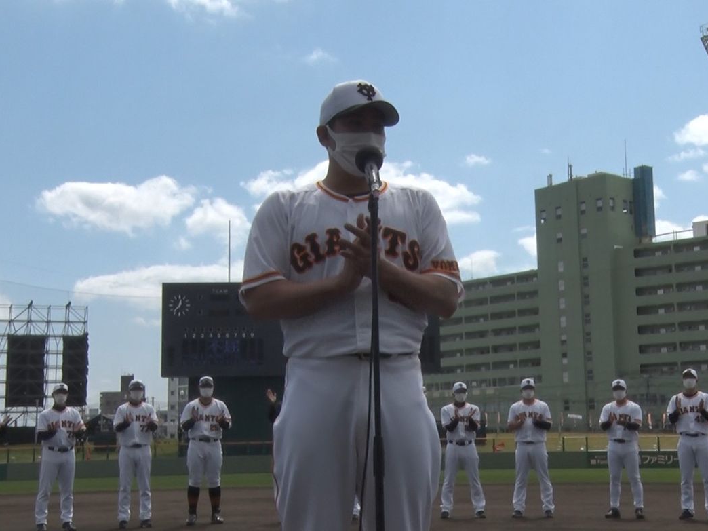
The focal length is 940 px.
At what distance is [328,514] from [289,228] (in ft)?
3.41

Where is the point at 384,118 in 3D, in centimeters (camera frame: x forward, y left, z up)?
(355, -12, 55)

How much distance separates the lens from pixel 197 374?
110 feet

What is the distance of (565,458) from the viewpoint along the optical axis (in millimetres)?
33728

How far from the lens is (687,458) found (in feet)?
56.8

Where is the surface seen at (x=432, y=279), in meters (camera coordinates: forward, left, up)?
(3.42, -0.29, -0.05)

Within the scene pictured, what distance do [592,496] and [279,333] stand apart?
14419 millimetres

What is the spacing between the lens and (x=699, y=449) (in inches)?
678

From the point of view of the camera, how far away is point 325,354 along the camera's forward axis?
10.9ft

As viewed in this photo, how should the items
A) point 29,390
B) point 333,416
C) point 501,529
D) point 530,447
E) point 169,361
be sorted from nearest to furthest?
point 333,416 < point 501,529 < point 530,447 < point 169,361 < point 29,390

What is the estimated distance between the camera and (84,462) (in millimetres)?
33638

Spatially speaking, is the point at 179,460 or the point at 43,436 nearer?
the point at 43,436

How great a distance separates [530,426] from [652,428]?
56.2 meters

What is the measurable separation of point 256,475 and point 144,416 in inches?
594

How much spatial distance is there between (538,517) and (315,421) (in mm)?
15454

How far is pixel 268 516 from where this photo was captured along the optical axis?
18804 millimetres

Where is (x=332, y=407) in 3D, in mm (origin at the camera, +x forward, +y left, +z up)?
(3240, 73, -488)

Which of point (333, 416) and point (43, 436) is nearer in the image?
point (333, 416)

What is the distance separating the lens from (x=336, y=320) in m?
3.35

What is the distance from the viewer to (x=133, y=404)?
18.4 metres

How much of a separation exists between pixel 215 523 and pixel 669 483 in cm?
1422

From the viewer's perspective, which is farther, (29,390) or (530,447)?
(29,390)

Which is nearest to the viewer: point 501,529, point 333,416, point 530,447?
point 333,416
